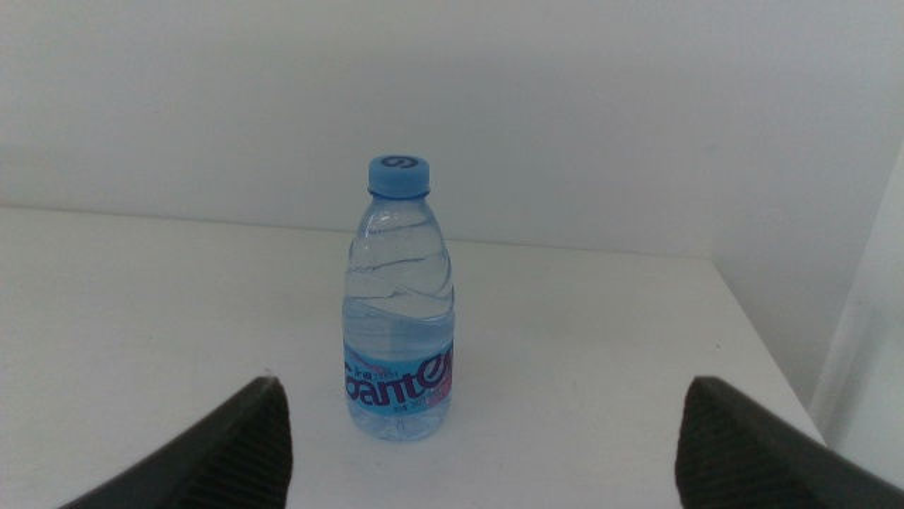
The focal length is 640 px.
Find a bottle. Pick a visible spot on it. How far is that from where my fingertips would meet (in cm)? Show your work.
Where the fingertips would meet: at (487, 423), depth ≈ 11.9 cm
Bottle: at (400, 291), depth ≈ 33.4 cm
Ahead = object depth - fingertip depth = 33.4 - 11.9 = 21.5 cm
Right of the fingertips ≈ -3.4 cm
Down from the fingertips ≈ -1.1 cm
Straight-line distance = √(ahead² + right² + down²) = √(21.5² + (-3.4)² + (-1.1)²) = 21.8 cm
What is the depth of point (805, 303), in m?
0.645
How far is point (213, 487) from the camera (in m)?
0.086
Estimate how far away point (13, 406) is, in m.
0.386
